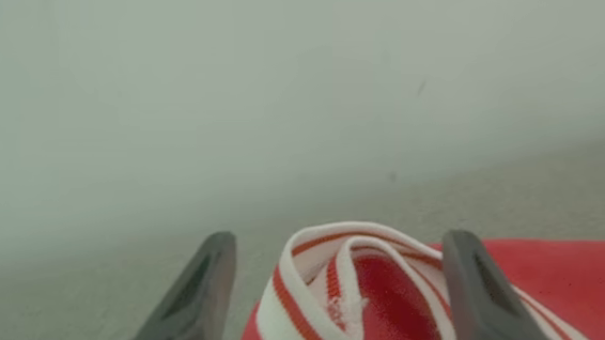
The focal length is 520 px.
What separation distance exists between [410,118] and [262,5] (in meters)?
0.17

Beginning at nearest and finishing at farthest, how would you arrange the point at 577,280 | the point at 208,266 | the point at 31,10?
the point at 208,266, the point at 577,280, the point at 31,10

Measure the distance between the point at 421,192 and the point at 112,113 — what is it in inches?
9.75

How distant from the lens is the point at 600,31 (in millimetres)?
468

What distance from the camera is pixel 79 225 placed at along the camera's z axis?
0.47 metres

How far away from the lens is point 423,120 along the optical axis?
18.95 inches

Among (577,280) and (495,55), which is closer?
(577,280)

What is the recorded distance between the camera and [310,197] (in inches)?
19.63

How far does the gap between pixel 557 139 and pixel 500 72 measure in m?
0.11

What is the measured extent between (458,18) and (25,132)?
14.06 inches

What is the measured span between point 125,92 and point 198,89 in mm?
55

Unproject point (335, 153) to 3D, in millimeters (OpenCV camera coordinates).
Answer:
(31, -15, 481)

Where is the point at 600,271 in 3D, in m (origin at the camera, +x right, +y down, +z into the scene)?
(0.097, 0.032, 0.158)

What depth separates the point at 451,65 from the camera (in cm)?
45.7

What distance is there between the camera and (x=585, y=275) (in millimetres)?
158

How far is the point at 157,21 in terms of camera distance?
393 millimetres

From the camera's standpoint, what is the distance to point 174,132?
440 mm

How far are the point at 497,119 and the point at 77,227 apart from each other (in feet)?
1.32

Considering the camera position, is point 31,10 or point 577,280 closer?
point 577,280

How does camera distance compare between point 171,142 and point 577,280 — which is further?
point 171,142

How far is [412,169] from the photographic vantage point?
50.6 centimetres

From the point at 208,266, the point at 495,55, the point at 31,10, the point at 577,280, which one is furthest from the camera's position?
the point at 495,55

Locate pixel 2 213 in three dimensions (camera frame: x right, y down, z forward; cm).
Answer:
(-25.2, 3.7, 44.5)
